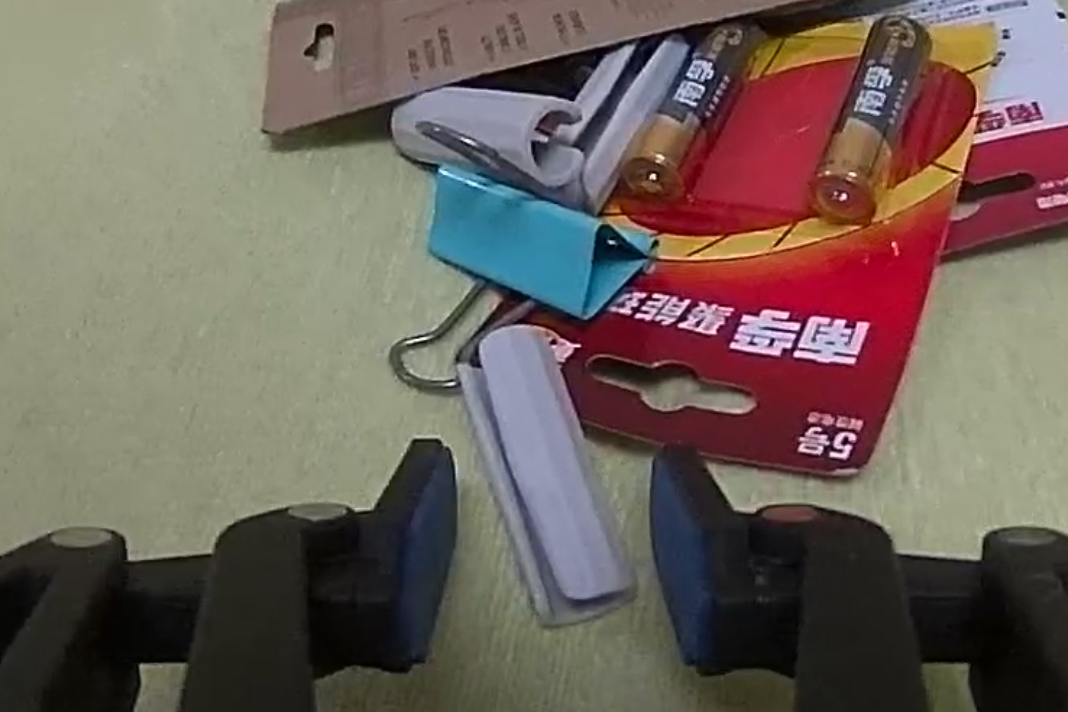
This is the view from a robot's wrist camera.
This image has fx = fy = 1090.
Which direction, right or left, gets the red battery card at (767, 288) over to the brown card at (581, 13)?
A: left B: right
A
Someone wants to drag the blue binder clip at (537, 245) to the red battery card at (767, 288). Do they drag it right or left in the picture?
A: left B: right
B
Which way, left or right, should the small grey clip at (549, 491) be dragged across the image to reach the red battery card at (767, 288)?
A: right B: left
A
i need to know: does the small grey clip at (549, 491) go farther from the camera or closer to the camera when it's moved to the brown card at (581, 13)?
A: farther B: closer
A
